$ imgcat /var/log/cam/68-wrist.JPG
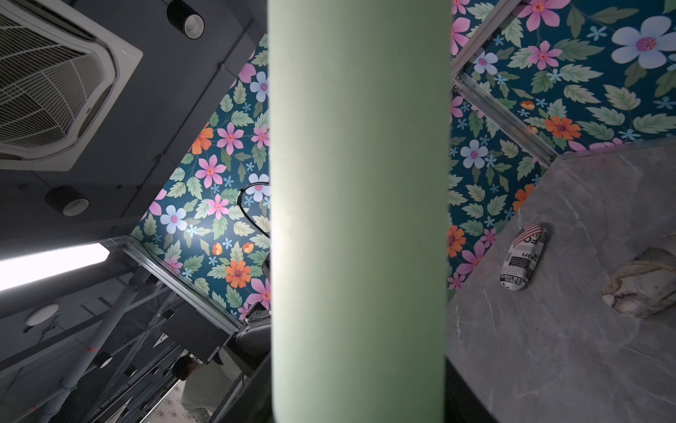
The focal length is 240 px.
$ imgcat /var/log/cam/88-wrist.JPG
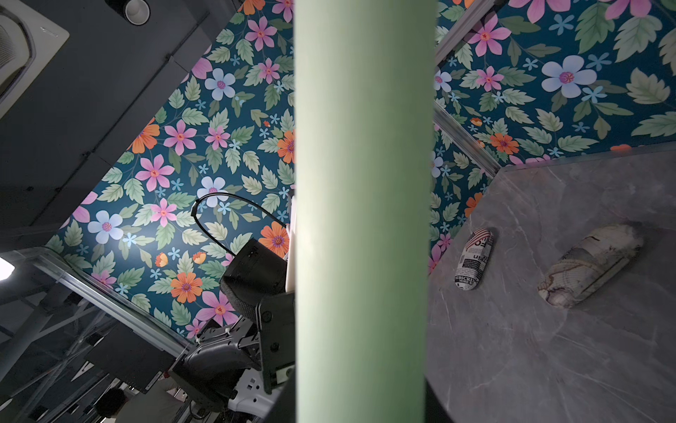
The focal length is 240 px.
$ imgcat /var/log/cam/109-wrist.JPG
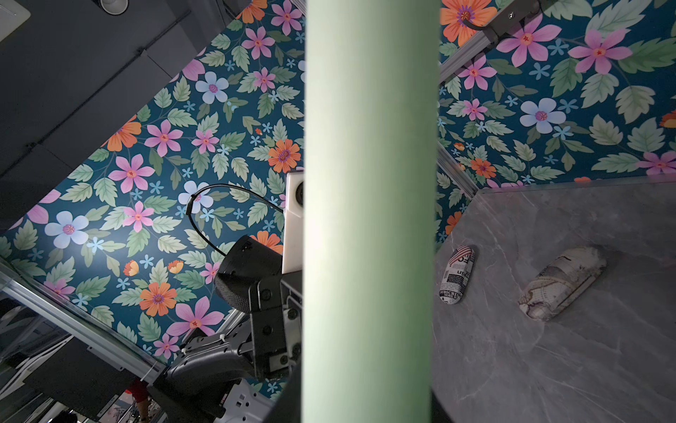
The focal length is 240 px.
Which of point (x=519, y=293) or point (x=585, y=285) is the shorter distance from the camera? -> point (x=585, y=285)
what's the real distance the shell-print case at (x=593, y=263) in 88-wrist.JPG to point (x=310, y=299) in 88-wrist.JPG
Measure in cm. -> 50
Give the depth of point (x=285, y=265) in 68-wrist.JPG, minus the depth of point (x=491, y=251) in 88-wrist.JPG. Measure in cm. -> -54
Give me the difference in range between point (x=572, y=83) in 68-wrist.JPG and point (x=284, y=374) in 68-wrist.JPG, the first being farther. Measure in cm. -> 45
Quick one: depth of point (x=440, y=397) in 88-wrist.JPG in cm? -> 8
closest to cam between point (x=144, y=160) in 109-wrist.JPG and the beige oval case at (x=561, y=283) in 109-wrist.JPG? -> beige oval case at (x=561, y=283) in 109-wrist.JPG
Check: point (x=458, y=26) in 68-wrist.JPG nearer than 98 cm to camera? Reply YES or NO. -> YES
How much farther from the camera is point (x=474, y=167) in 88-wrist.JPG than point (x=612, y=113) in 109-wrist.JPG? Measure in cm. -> 41
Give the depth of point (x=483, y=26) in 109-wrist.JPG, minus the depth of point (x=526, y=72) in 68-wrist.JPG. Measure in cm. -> -13
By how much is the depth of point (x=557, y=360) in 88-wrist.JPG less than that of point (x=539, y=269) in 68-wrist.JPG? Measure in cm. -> 16
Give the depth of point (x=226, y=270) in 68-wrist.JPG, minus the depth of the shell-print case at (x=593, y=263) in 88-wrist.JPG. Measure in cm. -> 44
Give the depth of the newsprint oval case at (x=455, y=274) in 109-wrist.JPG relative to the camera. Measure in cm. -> 62
